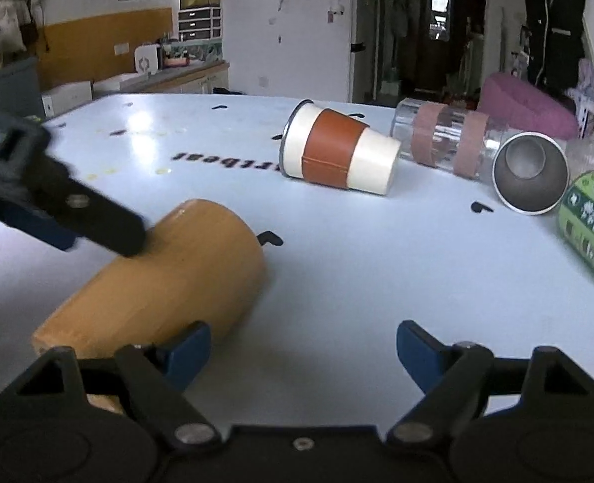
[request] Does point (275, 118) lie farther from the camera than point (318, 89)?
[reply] No
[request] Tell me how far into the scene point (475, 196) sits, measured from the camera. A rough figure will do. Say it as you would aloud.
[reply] One foot
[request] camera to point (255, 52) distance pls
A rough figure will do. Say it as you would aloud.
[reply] Nine feet
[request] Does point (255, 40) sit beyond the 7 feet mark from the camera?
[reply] Yes
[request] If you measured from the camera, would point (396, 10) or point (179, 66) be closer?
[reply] Point (179, 66)
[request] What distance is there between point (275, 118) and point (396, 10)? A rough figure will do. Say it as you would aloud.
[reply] Thirteen feet
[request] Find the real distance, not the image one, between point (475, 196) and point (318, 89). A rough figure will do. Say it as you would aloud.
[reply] Nine feet
